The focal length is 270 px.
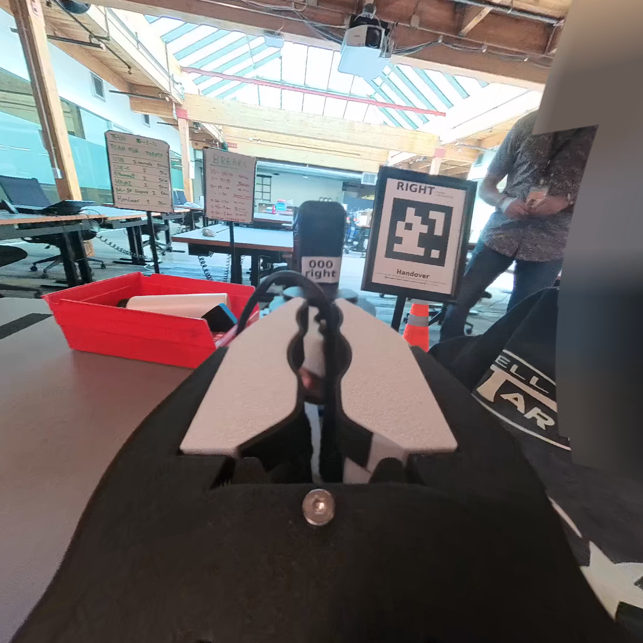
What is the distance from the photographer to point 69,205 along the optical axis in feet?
7.026

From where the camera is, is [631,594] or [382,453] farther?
[631,594]

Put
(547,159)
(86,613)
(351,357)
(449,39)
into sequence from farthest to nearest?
(449,39), (547,159), (351,357), (86,613)

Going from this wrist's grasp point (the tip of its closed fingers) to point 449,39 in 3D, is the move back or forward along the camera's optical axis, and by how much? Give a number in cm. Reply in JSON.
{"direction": "forward", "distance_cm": 317.5}

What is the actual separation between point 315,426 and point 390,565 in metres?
0.335

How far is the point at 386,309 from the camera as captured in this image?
319.3 cm

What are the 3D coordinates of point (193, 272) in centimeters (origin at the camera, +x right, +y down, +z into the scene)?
(-183.5, -70.1, 385.4)

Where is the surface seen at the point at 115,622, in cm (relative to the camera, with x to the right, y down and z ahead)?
(-2.9, 4.2, 3.8)

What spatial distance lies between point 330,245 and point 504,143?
65.43 inches

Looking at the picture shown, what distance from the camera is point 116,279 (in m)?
0.569

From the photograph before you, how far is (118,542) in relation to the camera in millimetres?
48

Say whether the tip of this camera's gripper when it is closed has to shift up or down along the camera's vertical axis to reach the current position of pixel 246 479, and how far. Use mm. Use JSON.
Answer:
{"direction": "down", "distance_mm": 43}

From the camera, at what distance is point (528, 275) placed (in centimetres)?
146.3

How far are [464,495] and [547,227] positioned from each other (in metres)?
1.741

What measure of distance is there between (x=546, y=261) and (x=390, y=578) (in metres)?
1.801

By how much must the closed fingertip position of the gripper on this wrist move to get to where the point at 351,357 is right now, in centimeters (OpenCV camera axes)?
(1.1, 2.2, -5.4)

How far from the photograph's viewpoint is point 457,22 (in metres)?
3.242

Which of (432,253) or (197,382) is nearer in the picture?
(197,382)

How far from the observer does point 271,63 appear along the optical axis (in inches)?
189.45

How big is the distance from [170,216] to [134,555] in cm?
516.8

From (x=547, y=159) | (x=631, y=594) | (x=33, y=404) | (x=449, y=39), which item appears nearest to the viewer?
(x=631, y=594)

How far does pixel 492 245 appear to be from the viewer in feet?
4.881

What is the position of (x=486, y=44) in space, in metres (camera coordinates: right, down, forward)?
(2.019, -3.392, 3.302)

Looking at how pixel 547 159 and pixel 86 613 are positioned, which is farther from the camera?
pixel 547 159

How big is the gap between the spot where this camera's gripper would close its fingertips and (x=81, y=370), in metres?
0.491

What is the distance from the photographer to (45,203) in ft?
10.190

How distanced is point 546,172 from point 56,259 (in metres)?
4.516
